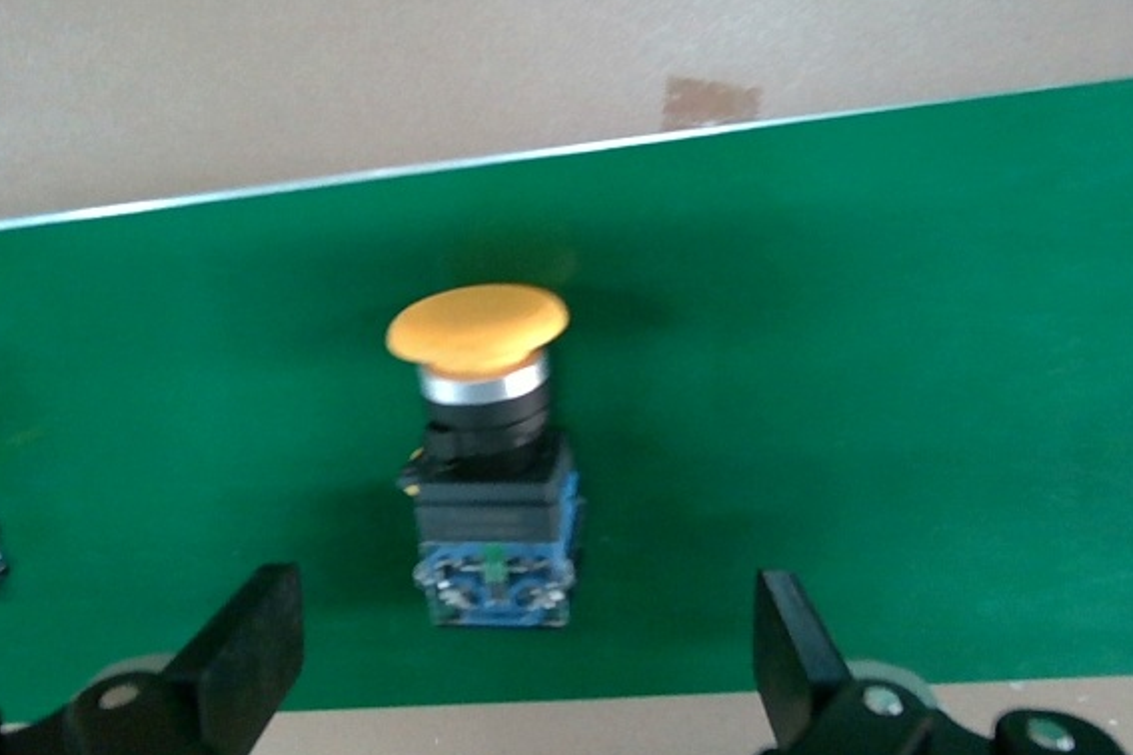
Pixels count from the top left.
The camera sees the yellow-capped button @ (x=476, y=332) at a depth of 16.8 cm.
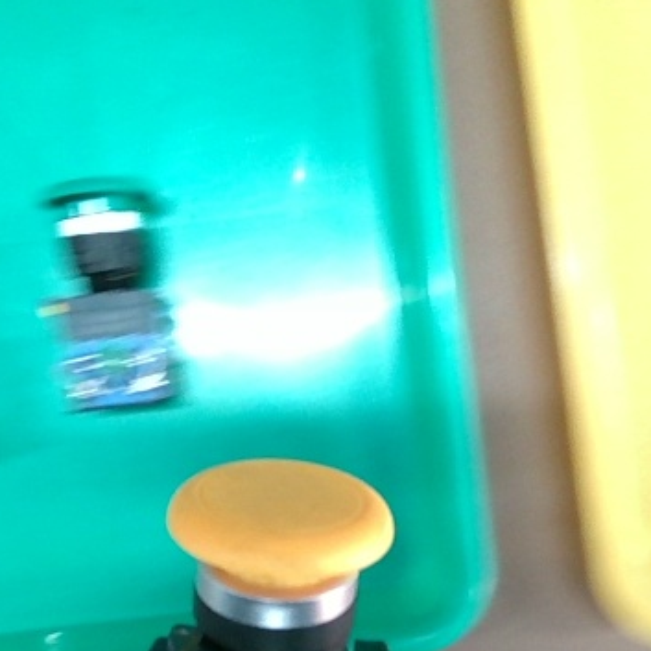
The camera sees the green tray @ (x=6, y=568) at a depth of 27.7 cm.
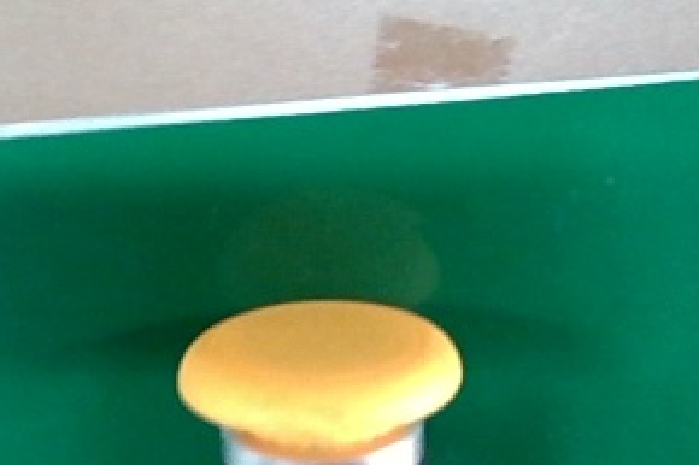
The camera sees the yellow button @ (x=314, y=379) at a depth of 12.9 cm.
